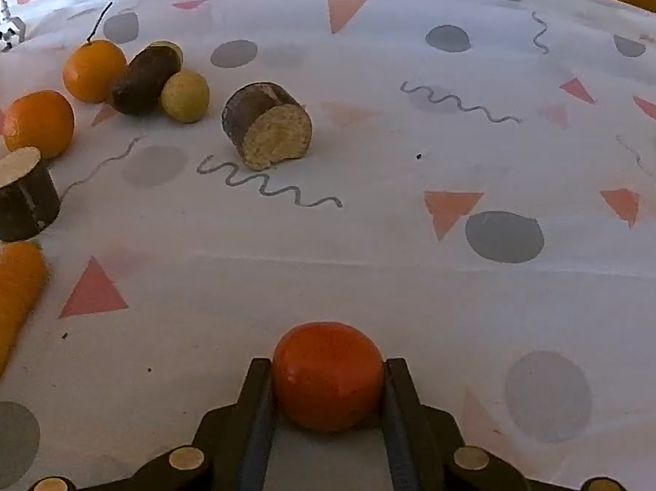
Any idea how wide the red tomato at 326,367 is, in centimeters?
Approximately 2.8 centimeters.
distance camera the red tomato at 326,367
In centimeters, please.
The camera is 10.8 centimeters from the red tomato at 326,367.
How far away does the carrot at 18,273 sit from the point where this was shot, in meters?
That's 0.131 meters.
